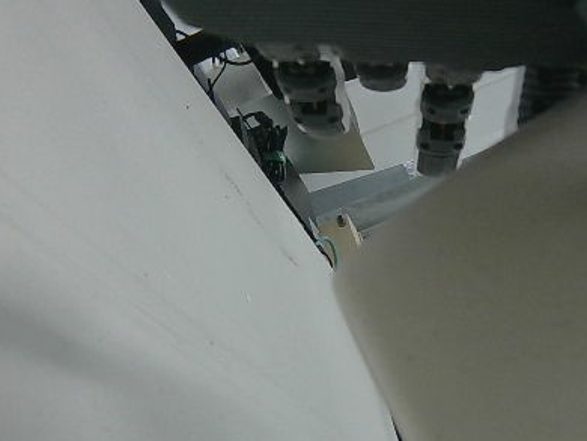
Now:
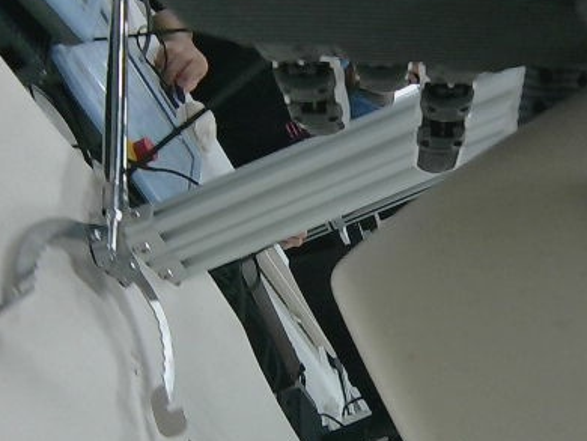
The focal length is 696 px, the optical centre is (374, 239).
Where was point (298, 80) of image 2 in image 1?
on the gripper
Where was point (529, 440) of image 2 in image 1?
moved
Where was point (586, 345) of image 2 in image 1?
moved
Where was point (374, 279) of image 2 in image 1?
moved
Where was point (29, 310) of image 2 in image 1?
out of view
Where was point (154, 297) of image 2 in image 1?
out of view
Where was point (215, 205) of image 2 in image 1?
out of view
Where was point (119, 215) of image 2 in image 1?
out of view
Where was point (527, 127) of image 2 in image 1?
on the gripper
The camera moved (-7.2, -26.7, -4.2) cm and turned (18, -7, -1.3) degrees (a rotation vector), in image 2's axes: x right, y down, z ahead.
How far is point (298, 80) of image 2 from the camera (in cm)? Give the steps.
Match in image 1: it moves with the camera, so can't triangulate
Depth by eye ≈ 16.9 cm
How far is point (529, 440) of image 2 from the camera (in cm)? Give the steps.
Match in image 1: it moved, so can't triangulate
Depth by eye ≈ 11.1 cm
